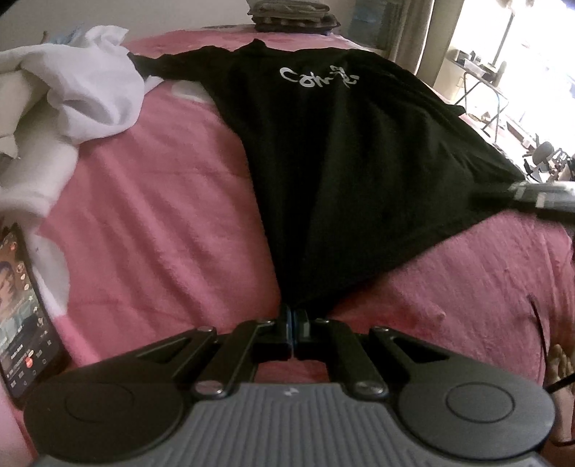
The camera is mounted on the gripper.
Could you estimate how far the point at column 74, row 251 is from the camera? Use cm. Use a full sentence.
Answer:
Along the camera's viewing axis, the point at column 74, row 251 is 17.7cm out.
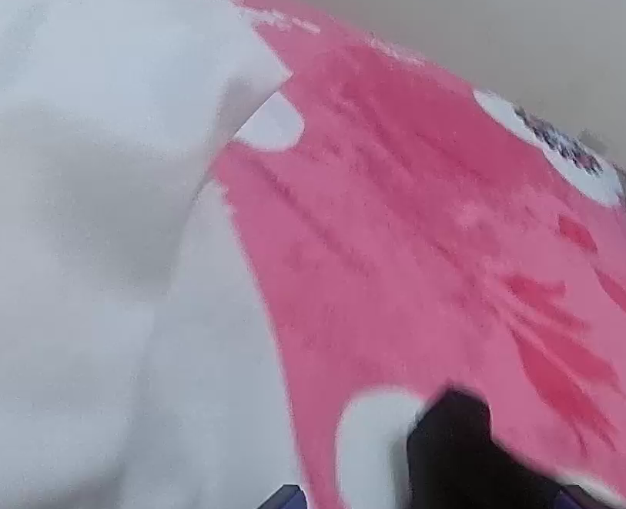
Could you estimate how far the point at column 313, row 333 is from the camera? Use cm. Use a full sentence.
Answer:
Along the camera's viewing axis, the point at column 313, row 333 is 25.5cm out.
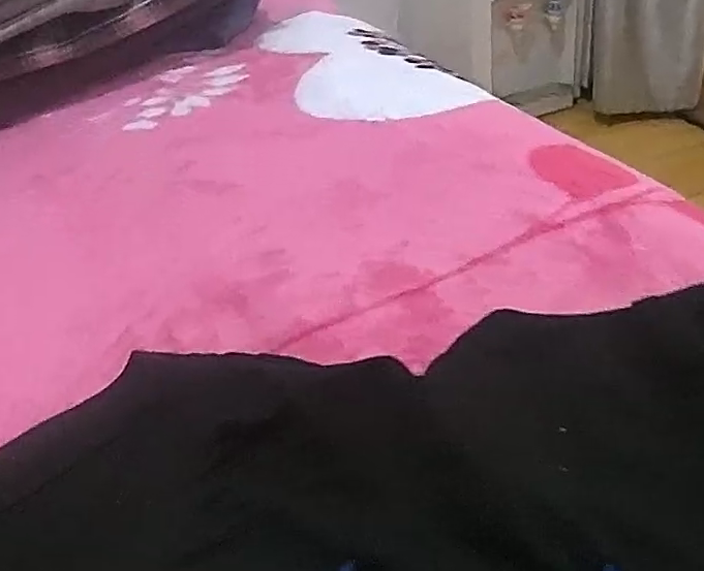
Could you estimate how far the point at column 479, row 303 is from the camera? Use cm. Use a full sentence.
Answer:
Along the camera's viewing axis, the point at column 479, row 303 is 22.8cm out.
